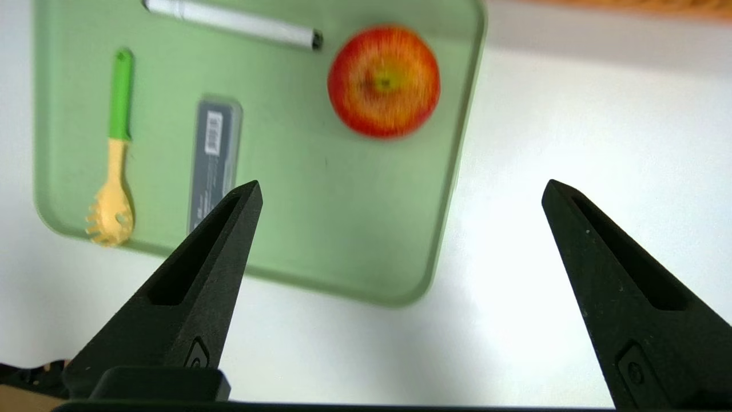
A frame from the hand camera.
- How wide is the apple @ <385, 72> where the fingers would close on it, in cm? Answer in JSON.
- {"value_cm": 7.2}
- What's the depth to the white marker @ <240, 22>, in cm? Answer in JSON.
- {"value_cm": 29.5}
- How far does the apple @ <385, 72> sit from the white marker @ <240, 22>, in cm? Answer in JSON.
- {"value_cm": 14.2}
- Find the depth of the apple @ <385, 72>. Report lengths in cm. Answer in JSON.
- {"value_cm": 23.6}
